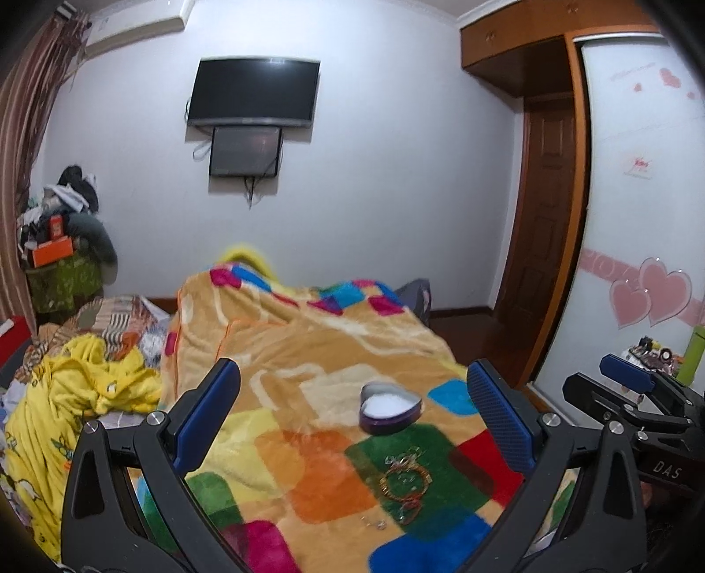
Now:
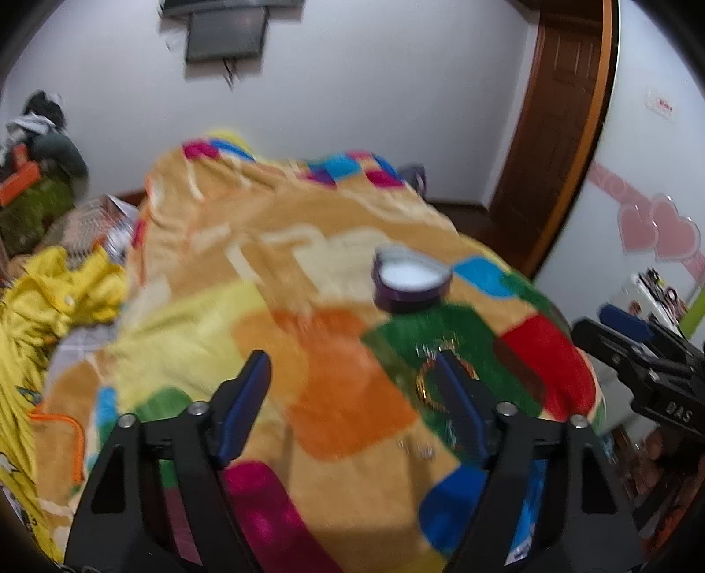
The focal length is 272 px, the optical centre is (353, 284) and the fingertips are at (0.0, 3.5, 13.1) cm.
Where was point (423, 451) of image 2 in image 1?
[378, 524]
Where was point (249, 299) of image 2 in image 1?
[267, 421]
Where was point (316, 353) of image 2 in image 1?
[310, 459]
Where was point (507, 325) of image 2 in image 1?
[465, 438]
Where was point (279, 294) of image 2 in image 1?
[288, 418]
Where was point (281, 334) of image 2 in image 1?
[288, 446]
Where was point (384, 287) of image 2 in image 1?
[365, 417]
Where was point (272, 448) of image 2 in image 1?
[278, 513]
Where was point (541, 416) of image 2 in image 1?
[484, 506]
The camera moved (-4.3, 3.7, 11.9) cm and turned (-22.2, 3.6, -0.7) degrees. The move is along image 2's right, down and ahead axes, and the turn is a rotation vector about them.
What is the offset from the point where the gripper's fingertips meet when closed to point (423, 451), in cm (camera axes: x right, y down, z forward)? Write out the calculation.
Same point in image 1: (378, 524)
Lens distortion: too large to triangulate
Estimated depth ≈ 16.3 cm
Right of the camera ≈ 5.0 cm
Down from the camera ≈ 12.0 cm
From the fingertips = (right, down, depth) − fingertips = (5.0, 12.0, 16.3) − (0.0, 3.5, 13.1) = (5.0, 8.5, 3.2) cm
Between the fingers? no
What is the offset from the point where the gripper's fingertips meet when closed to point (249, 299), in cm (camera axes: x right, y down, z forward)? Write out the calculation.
Same point in image 1: (267, 421)
Lens distortion: too large to triangulate
Estimated depth ≈ 23.7 cm
Right of the camera ≈ -9.5 cm
Down from the camera ≈ 1.4 cm
From the fingertips = (right, down, depth) − fingertips = (-9.5, 1.4, 23.7) − (0.0, 3.5, 13.1) = (-9.5, -2.1, 10.6) cm
Between the fingers? no
